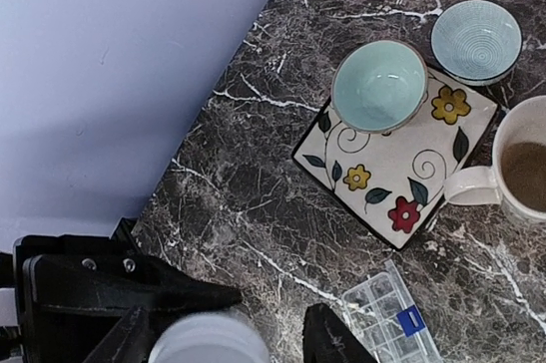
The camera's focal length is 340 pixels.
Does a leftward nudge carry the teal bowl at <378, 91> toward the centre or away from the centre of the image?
Toward the centre.
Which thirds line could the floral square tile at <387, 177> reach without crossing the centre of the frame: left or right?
Right.
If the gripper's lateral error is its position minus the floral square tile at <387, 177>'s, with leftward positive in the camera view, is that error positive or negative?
Positive.
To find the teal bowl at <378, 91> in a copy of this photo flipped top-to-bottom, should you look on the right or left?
Right.
